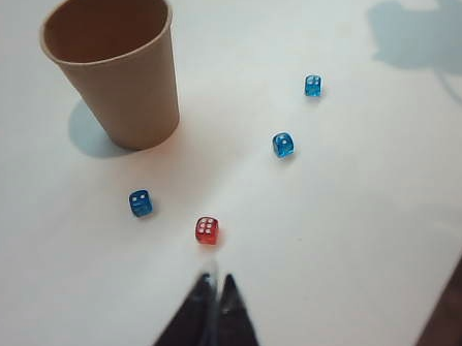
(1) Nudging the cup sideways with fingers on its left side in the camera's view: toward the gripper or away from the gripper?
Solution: toward the gripper
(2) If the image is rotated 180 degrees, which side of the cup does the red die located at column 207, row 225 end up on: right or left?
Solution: left
